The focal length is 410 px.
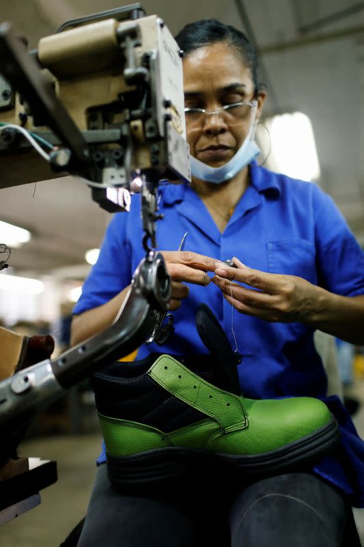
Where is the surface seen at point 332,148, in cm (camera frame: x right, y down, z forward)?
(181, -150, 491)

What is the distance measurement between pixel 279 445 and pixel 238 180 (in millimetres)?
682

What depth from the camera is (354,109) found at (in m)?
3.98

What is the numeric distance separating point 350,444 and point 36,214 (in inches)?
92.6

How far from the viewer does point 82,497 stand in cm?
260

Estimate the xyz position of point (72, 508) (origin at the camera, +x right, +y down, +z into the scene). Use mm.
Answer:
(-655, 1398, 2438)

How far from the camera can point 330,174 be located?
577cm

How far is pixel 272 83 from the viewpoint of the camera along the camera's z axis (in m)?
3.49

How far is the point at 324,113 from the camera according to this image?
13.3 ft

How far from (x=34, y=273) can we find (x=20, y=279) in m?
0.89

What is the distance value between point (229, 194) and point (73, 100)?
1.79 ft

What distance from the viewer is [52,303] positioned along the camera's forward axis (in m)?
9.69

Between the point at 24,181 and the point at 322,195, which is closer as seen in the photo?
the point at 24,181

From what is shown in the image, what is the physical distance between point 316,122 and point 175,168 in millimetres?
4081

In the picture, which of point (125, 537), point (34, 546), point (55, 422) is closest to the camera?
point (125, 537)

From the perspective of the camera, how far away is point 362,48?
3.12m

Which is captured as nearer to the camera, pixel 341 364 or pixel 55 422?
pixel 55 422

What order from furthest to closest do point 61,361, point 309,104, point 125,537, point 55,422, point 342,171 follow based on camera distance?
point 342,171, point 55,422, point 309,104, point 125,537, point 61,361

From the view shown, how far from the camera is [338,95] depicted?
3.73 m

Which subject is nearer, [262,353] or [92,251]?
[262,353]

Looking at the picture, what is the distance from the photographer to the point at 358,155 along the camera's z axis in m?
5.13

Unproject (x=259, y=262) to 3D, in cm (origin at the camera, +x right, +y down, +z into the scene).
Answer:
(18, -3, 96)

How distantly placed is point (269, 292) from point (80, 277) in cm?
895
